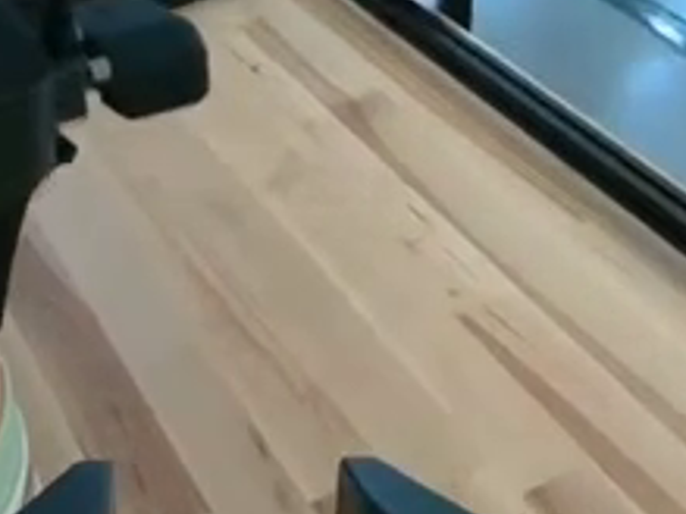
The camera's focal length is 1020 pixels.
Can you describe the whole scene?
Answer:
A light wooden surface with darker streaks of grain fills most of the view. Dark gripper parts show at the bottom edge, and a black piece of equipment is at the upper left. A pale green rounded object is partly visible at the lower left, and a black edge runs across the upper right.
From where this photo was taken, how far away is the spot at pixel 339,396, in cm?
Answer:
55.3
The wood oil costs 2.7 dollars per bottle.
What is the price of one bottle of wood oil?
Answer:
2.7 dollars
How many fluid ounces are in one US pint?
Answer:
16 fluid ounces
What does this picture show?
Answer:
It shows a close view of a mostly bare wooden tabletop, with dark equipment around the edges.
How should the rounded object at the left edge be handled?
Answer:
Gently, keeping it upright.
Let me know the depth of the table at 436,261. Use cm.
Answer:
63.6
